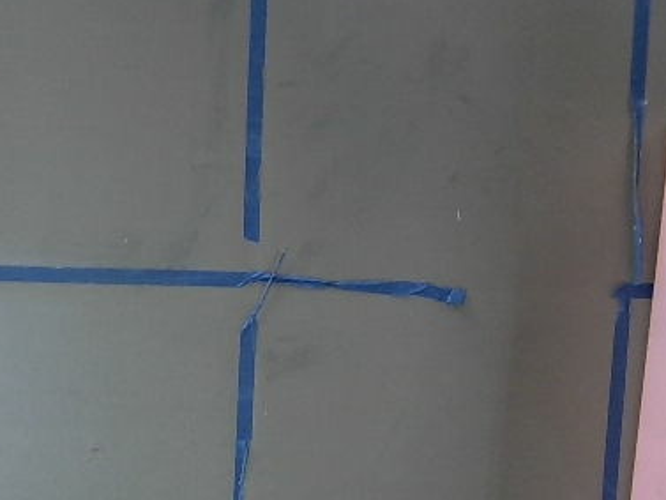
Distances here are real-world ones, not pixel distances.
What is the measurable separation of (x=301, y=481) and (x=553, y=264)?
20.8 cm

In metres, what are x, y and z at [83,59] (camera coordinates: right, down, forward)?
(-0.148, -0.114, 0.481)

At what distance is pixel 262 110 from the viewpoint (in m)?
0.497

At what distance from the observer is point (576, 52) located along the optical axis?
1.706 ft

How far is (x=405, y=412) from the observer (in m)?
0.518

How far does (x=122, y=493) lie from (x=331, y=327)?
0.546ft

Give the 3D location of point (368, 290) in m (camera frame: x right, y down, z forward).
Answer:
(0.021, 0.025, 0.511)

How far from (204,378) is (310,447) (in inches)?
3.13

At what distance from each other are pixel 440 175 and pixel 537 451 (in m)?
0.186

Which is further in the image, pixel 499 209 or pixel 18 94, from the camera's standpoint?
pixel 499 209

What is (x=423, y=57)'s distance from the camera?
0.508 m

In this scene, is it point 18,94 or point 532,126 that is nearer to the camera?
point 18,94

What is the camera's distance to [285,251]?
0.503m

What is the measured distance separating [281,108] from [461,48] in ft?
0.378

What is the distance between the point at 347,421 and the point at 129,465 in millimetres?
138

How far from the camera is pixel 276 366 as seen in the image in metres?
0.506

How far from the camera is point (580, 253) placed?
52.7 cm

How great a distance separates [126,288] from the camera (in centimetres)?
49.2

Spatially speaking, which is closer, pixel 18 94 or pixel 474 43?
pixel 18 94

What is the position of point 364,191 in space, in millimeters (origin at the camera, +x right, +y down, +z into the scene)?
(19, -36, 508)

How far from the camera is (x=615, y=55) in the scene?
0.523 m
